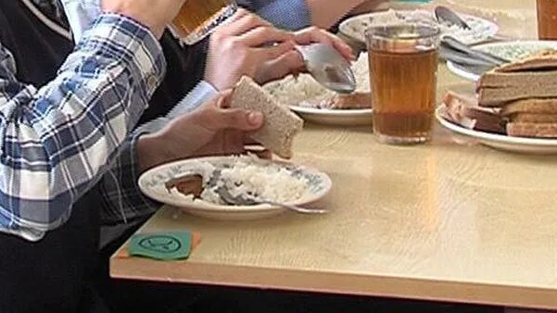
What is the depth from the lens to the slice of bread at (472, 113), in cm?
244.2
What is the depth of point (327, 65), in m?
2.58
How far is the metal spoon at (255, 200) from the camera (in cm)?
226.5
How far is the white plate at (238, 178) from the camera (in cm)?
229.6
